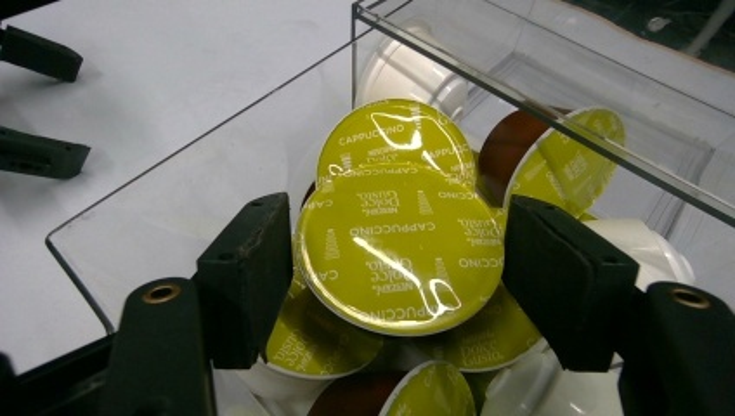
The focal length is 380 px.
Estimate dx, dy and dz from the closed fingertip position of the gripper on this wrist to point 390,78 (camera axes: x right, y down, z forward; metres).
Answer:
(0.001, -0.057, 0.034)

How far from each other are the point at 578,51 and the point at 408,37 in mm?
252

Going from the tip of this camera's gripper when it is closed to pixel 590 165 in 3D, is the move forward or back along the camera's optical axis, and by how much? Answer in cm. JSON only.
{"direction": "forward", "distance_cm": 2.4}

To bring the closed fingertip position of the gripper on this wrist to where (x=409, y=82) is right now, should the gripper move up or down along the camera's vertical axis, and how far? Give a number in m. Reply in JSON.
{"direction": "up", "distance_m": 0.055}

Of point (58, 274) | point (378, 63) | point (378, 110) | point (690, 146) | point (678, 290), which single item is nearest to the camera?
point (678, 290)

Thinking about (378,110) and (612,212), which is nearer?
(378,110)

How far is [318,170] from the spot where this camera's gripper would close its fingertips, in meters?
0.034

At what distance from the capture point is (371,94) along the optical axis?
0.488 feet

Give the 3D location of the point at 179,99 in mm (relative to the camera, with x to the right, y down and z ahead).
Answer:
(-134, -77, 268)

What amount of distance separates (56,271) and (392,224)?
0.200 m

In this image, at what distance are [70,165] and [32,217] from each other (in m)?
0.035

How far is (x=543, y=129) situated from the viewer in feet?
0.401

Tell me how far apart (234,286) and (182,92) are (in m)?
0.254

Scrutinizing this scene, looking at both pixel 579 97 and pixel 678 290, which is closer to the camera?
pixel 678 290

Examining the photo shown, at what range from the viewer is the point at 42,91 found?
265mm

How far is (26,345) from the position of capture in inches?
6.83

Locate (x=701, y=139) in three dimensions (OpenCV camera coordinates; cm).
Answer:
(23.1, -4.7, 25.8)

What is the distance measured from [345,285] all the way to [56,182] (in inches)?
9.20

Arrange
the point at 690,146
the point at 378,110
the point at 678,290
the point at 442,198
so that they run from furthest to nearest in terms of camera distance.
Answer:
the point at 690,146
the point at 378,110
the point at 442,198
the point at 678,290

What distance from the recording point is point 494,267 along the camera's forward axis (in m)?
0.081

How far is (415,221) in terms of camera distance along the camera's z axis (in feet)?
0.286

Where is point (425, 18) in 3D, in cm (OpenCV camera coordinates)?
(2.4, -7.7, 15.2)

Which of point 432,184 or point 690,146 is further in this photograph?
point 690,146

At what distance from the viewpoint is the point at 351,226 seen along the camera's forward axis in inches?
3.39

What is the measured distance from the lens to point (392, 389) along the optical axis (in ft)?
0.278

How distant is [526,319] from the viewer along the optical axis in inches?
3.87

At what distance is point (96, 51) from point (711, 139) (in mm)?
456
